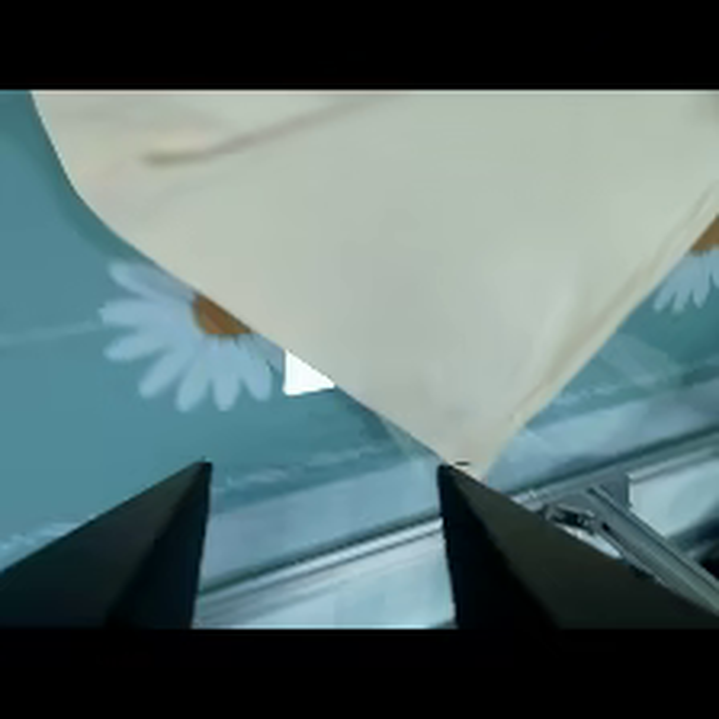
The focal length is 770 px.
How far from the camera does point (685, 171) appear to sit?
1.510 ft

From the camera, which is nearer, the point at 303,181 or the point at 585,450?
the point at 303,181

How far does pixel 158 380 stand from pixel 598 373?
29.3 centimetres

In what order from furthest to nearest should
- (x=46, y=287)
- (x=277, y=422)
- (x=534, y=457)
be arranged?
(x=534, y=457) → (x=277, y=422) → (x=46, y=287)

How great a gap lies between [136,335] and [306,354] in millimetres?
87

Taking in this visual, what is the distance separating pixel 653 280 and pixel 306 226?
25.3 centimetres

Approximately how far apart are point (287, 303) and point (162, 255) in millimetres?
69

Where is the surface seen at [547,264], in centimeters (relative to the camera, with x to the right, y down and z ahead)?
(12.1, -6.1, 44.0)

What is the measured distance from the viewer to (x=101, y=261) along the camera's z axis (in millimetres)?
332

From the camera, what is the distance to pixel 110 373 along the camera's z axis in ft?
1.165

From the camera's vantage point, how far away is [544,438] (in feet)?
1.686

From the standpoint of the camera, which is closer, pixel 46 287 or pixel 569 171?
pixel 46 287

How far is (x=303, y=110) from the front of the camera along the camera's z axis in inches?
13.13

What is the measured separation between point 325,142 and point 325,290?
72mm

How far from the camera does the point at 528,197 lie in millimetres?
411

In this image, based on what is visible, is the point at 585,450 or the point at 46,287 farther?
the point at 585,450

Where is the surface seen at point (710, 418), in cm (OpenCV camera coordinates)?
(28.8, 3.6, 59.0)

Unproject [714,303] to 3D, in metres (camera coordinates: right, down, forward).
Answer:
(0.259, -0.047, 0.526)

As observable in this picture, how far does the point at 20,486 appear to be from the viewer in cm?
35.8

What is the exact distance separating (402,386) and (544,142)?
149mm

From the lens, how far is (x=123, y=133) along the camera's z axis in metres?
0.303

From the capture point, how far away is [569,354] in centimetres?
48.3

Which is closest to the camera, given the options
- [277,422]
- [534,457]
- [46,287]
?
[46,287]
